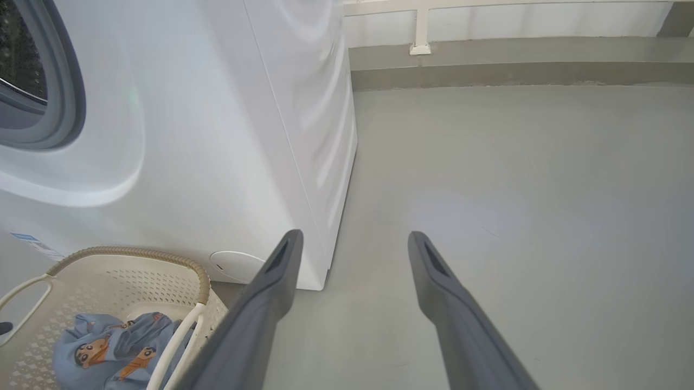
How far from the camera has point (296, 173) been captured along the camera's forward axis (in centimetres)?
29.2

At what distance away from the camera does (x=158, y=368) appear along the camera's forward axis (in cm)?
23.8

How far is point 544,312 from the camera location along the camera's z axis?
1.174 feet

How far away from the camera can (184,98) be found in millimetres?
194

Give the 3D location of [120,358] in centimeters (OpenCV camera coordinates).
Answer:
(-27.1, 19.8, 31.1)

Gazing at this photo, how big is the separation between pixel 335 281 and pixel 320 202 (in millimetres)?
142

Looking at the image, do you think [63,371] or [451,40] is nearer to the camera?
[63,371]

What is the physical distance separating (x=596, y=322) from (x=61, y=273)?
2.406 feet

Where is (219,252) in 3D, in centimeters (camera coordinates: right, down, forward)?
(-16.8, 7.8, 35.7)

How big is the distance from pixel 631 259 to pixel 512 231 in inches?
6.54

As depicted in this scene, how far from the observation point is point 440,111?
2.523 ft

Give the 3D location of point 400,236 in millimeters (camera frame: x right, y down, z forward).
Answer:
(96, 76, 481)

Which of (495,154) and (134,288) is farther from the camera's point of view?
(495,154)

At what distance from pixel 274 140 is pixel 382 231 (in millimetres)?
309

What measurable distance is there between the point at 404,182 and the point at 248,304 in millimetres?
532

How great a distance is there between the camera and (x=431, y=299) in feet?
0.28

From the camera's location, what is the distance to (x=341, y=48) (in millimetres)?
481

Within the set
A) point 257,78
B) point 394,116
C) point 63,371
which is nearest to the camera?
point 257,78

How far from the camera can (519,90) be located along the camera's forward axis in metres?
0.79

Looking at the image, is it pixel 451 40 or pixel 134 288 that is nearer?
pixel 134 288

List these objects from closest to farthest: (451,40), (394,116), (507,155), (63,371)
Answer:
(63,371)
(507,155)
(394,116)
(451,40)

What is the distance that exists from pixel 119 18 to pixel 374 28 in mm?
904

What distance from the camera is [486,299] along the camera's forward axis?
1.249 feet
